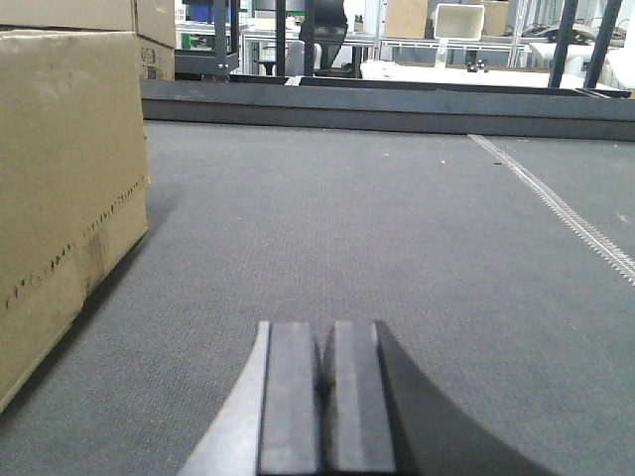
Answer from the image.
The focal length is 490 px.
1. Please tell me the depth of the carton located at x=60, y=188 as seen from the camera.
~0.326m.
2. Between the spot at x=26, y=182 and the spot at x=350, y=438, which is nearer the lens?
The spot at x=350, y=438.
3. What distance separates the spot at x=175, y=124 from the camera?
~0.982m.
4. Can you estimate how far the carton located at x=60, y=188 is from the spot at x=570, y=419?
~0.348m.
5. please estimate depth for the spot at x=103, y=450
~0.274m.
